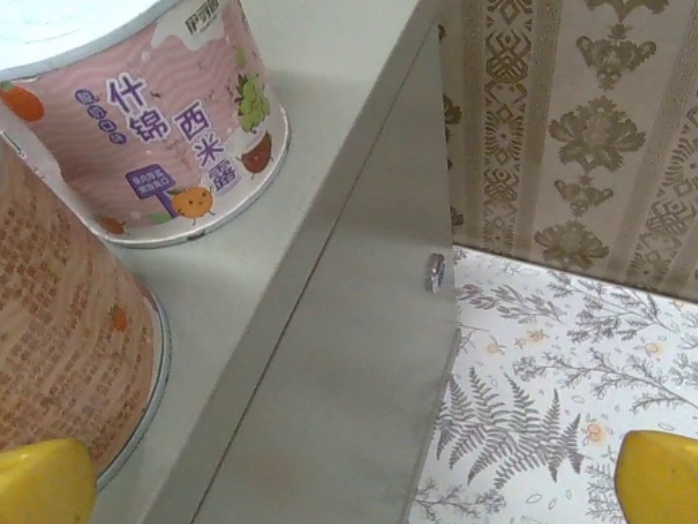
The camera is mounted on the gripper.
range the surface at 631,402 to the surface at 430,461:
6.9 in
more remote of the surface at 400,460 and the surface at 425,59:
The surface at 400,460
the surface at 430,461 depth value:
17.4 in
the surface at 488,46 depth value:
15.1 in
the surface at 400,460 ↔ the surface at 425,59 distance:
9.9 in
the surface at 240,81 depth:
5.4 in
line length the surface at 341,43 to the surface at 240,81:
2.9 in
